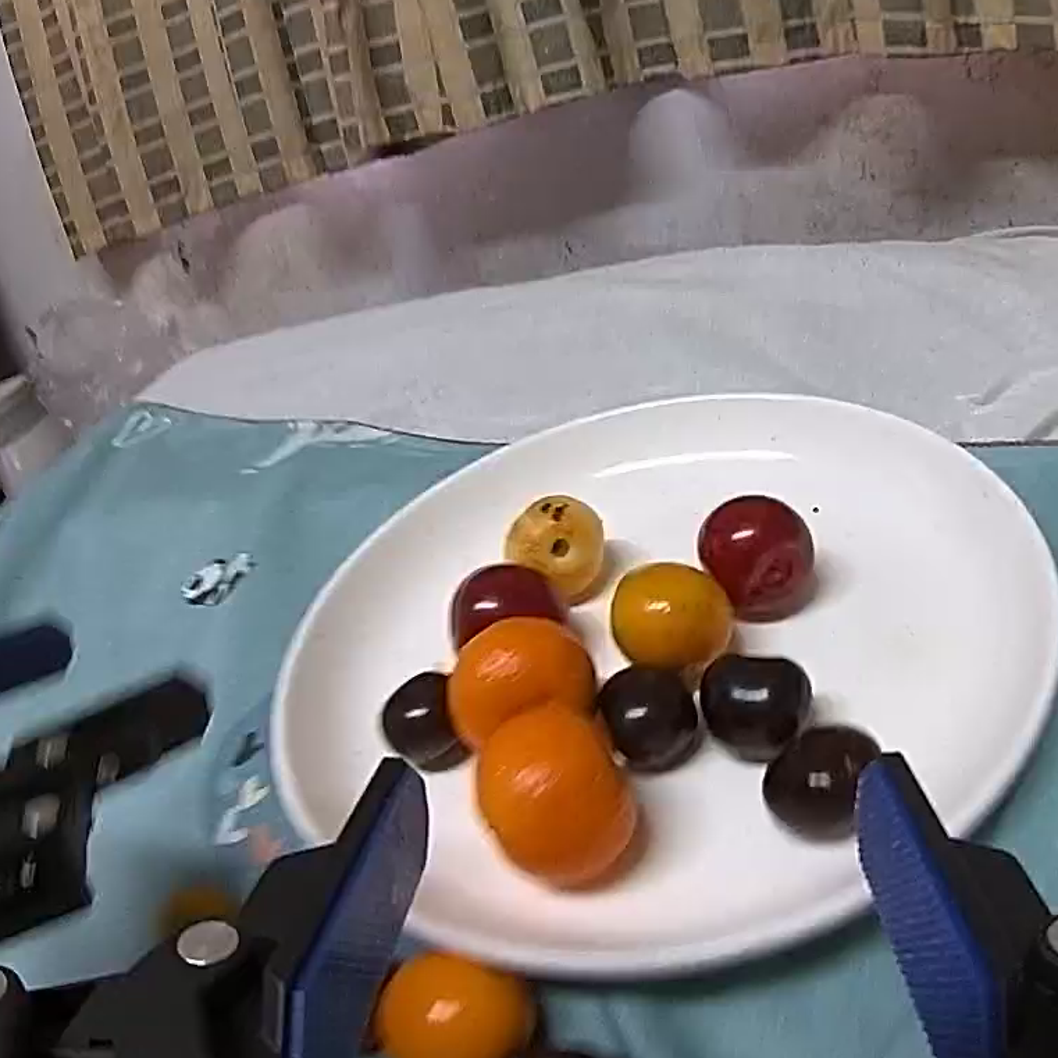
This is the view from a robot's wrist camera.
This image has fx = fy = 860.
Since the dimpled large orange at (x=555, y=798) won't move, the plate at (x=925, y=634) must go to the left in the image to meet it.
To get to the spot where the dark fruit at (x=809, y=786) is, the dimpled large orange at (x=555, y=798) should go, by the camera's axes, 6 centimeters right, 0 centimeters up and 0 centimeters forward.
In image terms, the vertical direction the dimpled large orange at (x=555, y=798) must move to reach the plate at (x=925, y=634) is up.
